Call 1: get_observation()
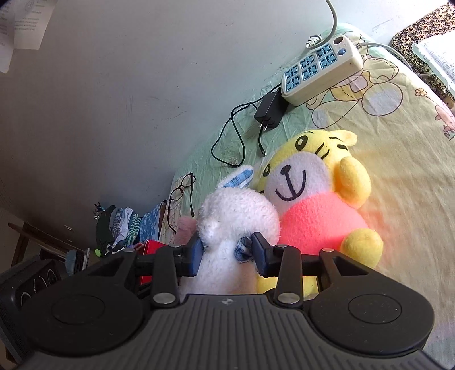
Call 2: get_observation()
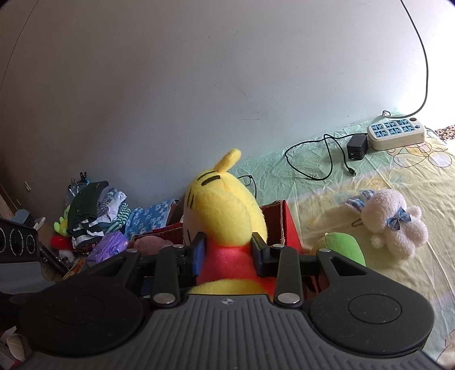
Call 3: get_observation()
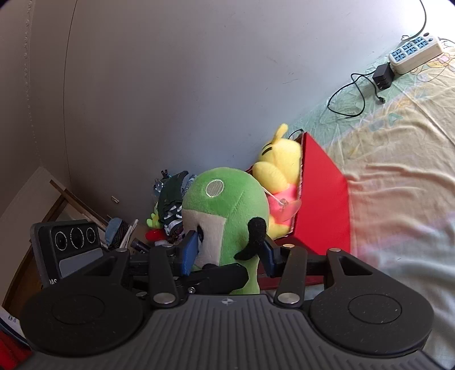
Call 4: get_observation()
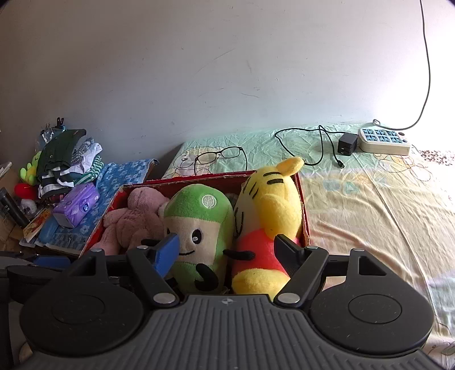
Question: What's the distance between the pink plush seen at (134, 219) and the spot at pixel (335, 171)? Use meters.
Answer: Roughly 0.433 metres.

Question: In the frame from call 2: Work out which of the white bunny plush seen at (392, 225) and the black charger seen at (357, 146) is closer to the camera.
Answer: The white bunny plush.

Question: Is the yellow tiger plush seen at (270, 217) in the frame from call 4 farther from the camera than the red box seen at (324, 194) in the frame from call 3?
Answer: Nope.

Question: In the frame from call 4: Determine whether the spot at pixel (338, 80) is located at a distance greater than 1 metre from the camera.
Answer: Nope.

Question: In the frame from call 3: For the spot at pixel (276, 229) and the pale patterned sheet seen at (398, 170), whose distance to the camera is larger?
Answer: The pale patterned sheet seen at (398, 170).

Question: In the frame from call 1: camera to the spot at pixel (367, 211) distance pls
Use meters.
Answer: Roughly 0.188 metres.

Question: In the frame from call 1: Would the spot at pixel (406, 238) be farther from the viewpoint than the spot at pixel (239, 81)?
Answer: Nope.

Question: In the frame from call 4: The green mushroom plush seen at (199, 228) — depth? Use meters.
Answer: Roughly 0.197 metres.

